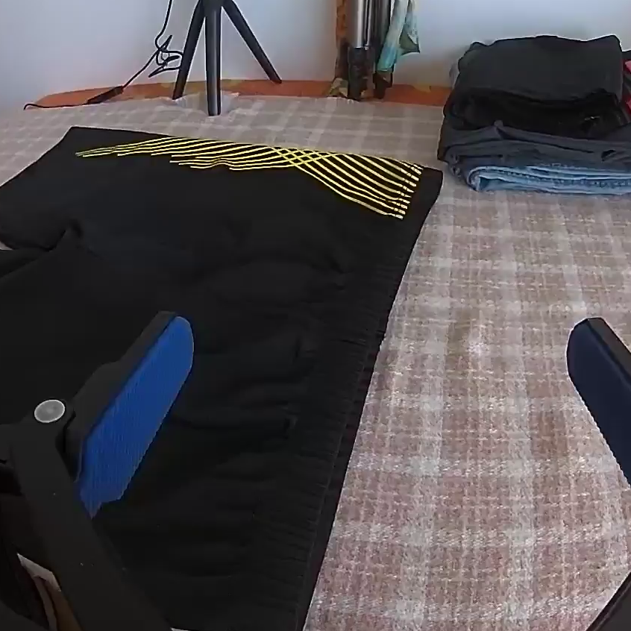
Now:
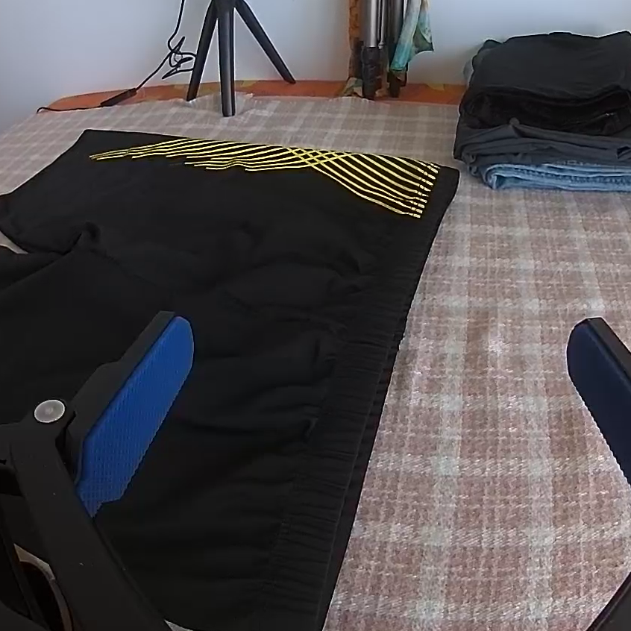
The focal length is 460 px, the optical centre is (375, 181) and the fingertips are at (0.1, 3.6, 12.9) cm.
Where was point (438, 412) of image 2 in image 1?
[418, 412]
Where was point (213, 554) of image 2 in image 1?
[193, 550]
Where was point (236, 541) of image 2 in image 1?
[216, 537]
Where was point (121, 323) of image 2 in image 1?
[107, 319]
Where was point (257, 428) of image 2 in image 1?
[239, 425]
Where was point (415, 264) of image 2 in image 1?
[397, 264]
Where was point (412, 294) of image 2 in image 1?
[393, 295]
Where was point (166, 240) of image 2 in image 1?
[151, 237]
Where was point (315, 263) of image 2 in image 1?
[298, 261]
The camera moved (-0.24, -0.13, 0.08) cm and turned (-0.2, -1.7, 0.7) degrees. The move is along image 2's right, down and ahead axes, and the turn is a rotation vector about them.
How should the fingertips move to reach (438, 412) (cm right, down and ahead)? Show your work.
Match in image 1: (418, 412)
Lens distortion: too large to triangulate
Estimated depth ≈ 22.9 cm
Right of the camera ≈ 3.4 cm
Down from the camera ≈ 12.7 cm
From the fingertips = (right, down, depth) − fingertips = (3.4, 12.7, 22.9) − (0.1, 3.6, 12.9) = (3.3, 9.1, 10.0) cm
Is that point where the fingertips would close? no
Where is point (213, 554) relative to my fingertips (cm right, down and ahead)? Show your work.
Match in image 1: (193, 550)
Lens distortion: too large to triangulate
Estimated depth ≈ 14.9 cm
Right of the camera ≈ -7.5 cm
Down from the camera ≈ 17.2 cm
From the fingertips = (right, down, depth) − fingertips = (-7.5, 17.2, 14.9) − (0.1, 3.6, 12.9) = (-7.6, 13.6, 2.0) cm
Is that point where the fingertips would close? no
